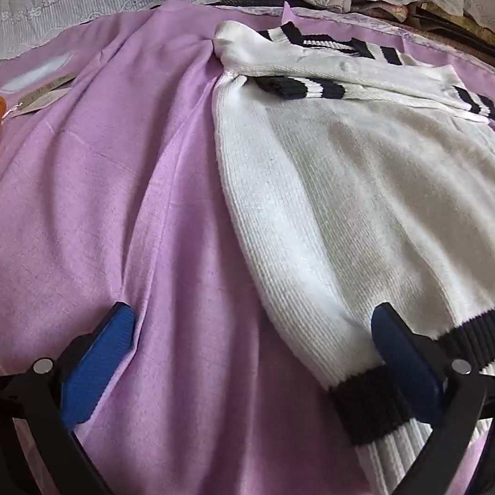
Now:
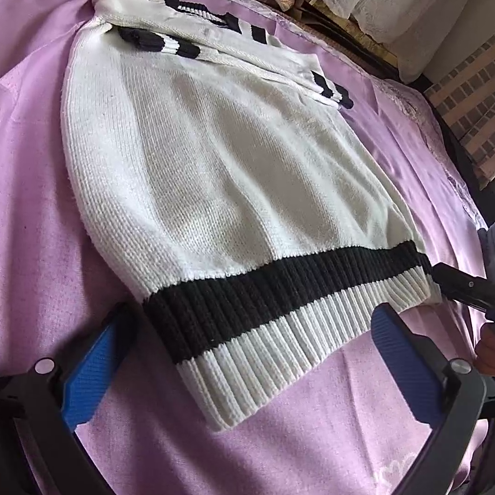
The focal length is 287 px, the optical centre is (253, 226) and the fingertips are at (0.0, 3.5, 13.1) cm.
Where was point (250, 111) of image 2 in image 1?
[414, 154]
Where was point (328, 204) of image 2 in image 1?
out of view
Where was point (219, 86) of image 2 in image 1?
[377, 130]
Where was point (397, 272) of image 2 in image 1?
out of view
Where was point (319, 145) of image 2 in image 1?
[483, 177]
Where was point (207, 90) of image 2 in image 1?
[367, 138]
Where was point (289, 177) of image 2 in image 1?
[464, 228]
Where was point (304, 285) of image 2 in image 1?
[481, 349]
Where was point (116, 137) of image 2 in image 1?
[286, 208]
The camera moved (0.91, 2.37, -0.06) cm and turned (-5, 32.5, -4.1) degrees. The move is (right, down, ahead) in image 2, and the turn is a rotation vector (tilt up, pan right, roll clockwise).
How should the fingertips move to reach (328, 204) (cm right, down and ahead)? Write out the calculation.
In image 1: out of view, so can't triangulate
Estimated depth ~ 18.6 cm
Right of the camera ~ 5.0 cm
Down from the camera ~ -1.5 cm
Offset = (right, down, depth) - fingertips = (5.0, -1.5, 18.6) - (0.0, 3.5, 13.1) = (5.0, -5.0, 5.5) cm
If I closed now, would that point be between the fingertips? no
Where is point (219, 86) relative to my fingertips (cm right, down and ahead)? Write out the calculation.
In image 1: (377, 130)
Lens distortion: too large to triangulate
Estimated depth ~ 21.0 cm
Right of the camera ~ -2.7 cm
Down from the camera ~ -11.2 cm
Offset = (right, down, depth) - fingertips = (-2.7, -11.2, 21.0) - (0.0, 3.5, 13.1) = (-2.7, -14.7, 7.9) cm
If I closed now, would that point be between the fingertips? no
